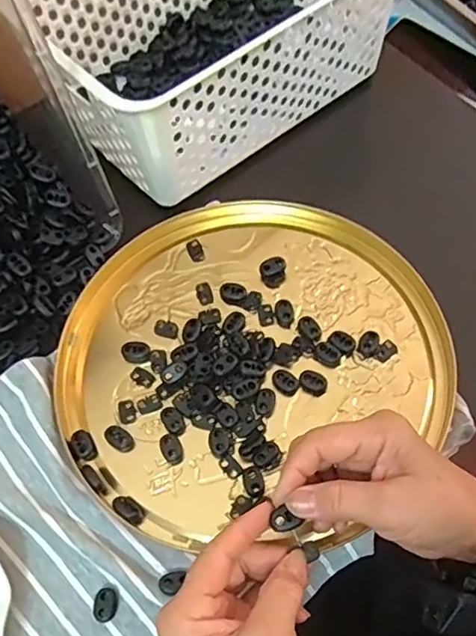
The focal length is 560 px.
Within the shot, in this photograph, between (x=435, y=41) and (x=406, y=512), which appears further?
(x=435, y=41)

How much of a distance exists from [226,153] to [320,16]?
129 millimetres

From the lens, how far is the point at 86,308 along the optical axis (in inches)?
18.63

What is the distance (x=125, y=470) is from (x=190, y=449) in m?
0.05

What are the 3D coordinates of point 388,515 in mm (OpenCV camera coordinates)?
(79, 103, 269)

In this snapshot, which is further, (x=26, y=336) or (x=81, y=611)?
(x=26, y=336)

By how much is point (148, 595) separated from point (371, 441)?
184 millimetres

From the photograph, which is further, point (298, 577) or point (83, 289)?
point (83, 289)

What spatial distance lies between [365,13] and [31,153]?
309 mm

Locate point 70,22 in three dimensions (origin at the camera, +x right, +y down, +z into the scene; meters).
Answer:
(-0.143, -0.249, 0.585)

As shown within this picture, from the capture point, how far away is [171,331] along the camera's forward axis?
456 mm

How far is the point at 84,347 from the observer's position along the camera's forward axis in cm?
45.7

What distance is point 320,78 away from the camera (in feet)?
1.83

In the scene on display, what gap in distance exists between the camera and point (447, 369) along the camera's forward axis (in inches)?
16.45

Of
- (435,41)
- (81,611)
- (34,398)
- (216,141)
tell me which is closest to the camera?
(81,611)

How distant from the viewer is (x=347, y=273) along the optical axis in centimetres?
47.7

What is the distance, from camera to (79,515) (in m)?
0.38

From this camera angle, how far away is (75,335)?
0.46 metres

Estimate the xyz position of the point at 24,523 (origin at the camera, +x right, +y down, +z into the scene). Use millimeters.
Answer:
(-149, 145, 381)

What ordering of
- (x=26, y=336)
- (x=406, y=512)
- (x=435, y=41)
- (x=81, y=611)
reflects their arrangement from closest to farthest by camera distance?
(x=406, y=512) → (x=81, y=611) → (x=26, y=336) → (x=435, y=41)

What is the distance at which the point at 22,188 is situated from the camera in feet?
1.64

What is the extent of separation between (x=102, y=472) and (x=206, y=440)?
7.9cm

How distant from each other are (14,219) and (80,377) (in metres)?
0.14
